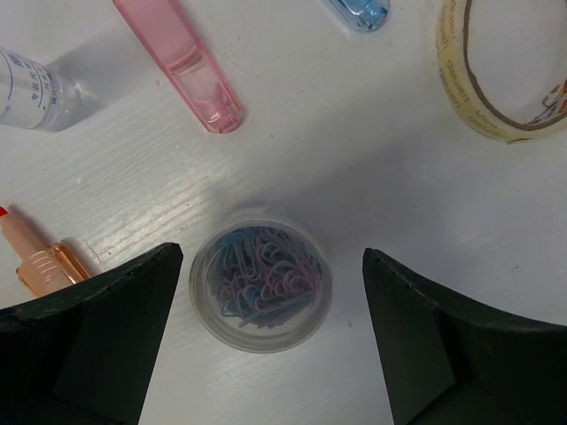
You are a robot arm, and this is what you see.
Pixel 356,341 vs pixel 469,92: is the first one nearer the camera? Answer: no
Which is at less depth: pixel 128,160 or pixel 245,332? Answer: pixel 245,332
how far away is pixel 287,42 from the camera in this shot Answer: approx. 179mm
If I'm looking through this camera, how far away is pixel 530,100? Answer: approx. 185mm
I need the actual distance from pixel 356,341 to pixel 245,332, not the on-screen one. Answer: approx. 78mm
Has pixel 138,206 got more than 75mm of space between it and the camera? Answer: yes
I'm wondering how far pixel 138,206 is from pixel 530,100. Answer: approx. 218mm
